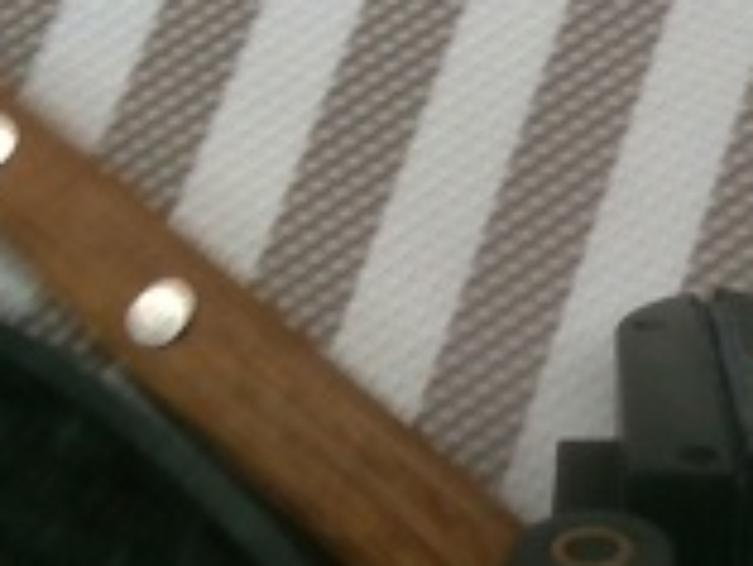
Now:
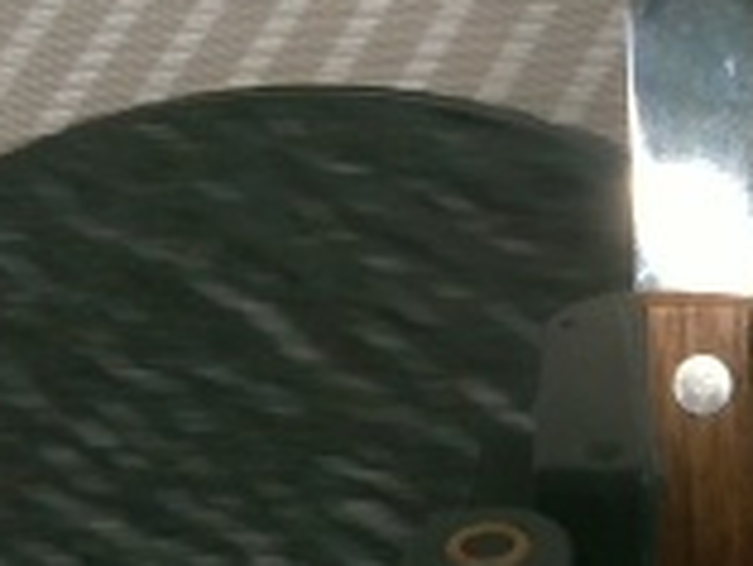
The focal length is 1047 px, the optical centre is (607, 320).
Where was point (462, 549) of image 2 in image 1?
on the gripper
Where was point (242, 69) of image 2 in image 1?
out of view
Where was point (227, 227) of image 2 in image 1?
out of view
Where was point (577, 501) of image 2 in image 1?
on the gripper
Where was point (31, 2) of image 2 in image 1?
out of view
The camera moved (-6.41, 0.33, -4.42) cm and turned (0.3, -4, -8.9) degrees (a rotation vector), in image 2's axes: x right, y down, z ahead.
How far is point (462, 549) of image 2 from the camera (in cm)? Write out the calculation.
In image 1: it moves with the camera, so can't triangulate
Estimated depth ≈ 7.1 cm
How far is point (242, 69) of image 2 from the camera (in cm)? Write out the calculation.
In image 1: out of view, so can't triangulate
Estimated depth ≈ 17.4 cm
